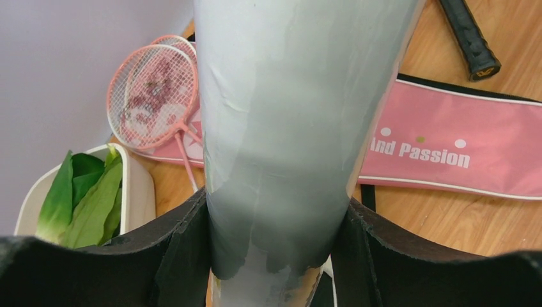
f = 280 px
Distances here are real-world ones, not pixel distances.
- the point at 454,24 ↔ the point at 81,27 distance: 60 cm
- distance from the point at 195,71 to the point at 378,114: 47 cm
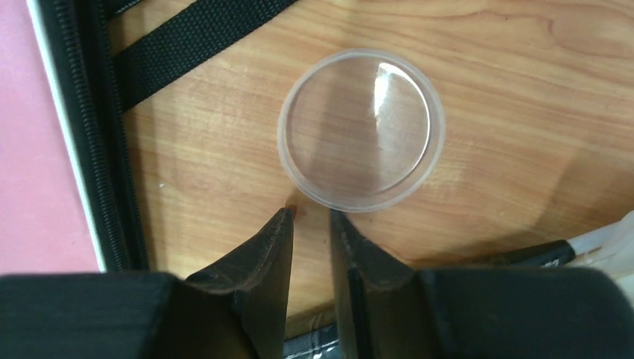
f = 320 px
- the point at 247,34 ↔ the point at 413,187 distance: 9 cm
- distance from the point at 69,133 to the point at 558,204: 20 cm
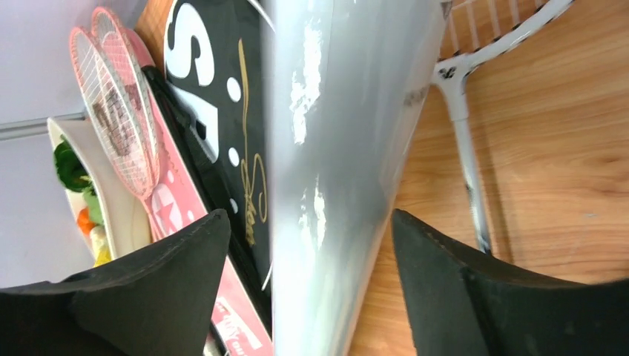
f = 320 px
- the point at 478,311 ↔ the point at 100,83 distance: 57 cm
- distance from the point at 572,116 to the point at 550,104: 1 cm
